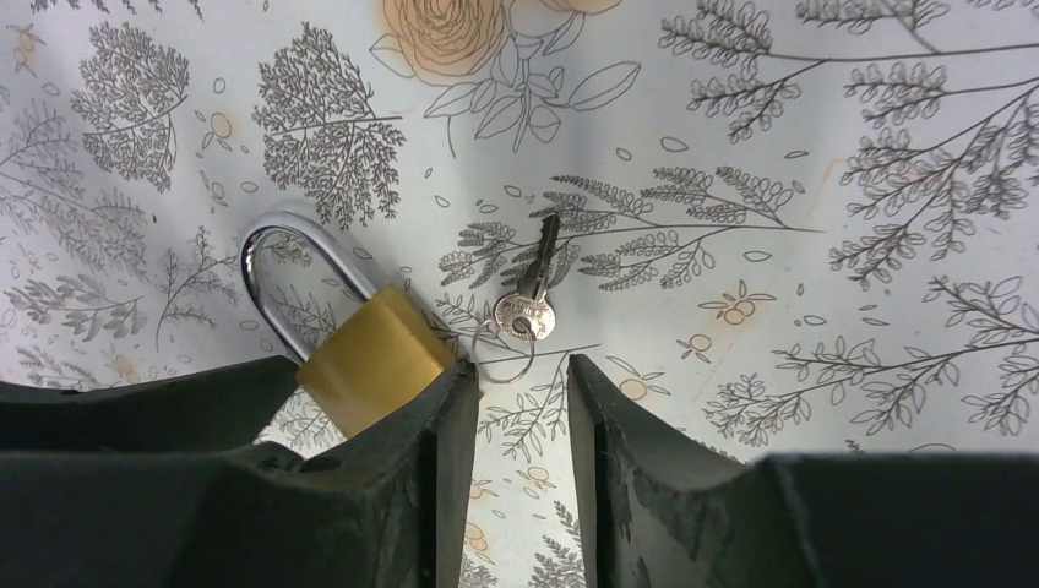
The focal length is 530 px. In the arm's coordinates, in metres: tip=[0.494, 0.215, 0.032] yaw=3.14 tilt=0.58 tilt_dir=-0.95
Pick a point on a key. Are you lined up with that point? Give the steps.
Key: pixel (525, 315)
Going straight down, the gripper lands at: (551, 325)
Offset right in the image ≈ -0.009 m
Offset up in the image ≈ 0.002 m
Image right, in the arm's axes = (cos(yaw), sin(yaw)) = (cos(3.14), sin(3.14)) = (-1.000, 0.002)
Image up, in the arm's axes = (-sin(yaw), cos(yaw)) = (-0.002, -1.000)
Move = offset right × image right + offset up × image up = -0.009 × (-1.000, 0.002) + 0.002 × (-0.002, -1.000) = (0.009, -0.002) m
Goal = tip + move = (0.494, 0.215) + (0.009, -0.002) = (0.503, 0.213) m
Length of the move = √(0.009² + (-0.002)²) = 0.009 m
Lined up (within 0.02 m)? 0.009 < 0.02, so yes
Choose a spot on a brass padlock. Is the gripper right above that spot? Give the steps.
Brass padlock: pixel (384, 355)
Going straight down, the gripper lands at: (551, 325)
Offset right in the image ≈ -0.055 m
Offset up in the image ≈ -0.013 m
Image right, in the arm's axes = (cos(yaw), sin(yaw)) = (cos(3.14), sin(3.14)) = (-1.000, 0.002)
Image up, in the arm's axes = (-sin(yaw), cos(yaw)) = (-0.002, -1.000)
Move = offset right × image right + offset up × image up = -0.055 × (-1.000, 0.002) + (-0.013) × (-0.002, -1.000) = (0.055, 0.013) m
Goal = tip + move = (0.494, 0.215) + (0.055, 0.013) = (0.549, 0.228) m
Length of the move = √(0.055² + 0.013²) = 0.057 m
Lined up (within 0.02 m)? 0.057 ≥ 0.02, so no
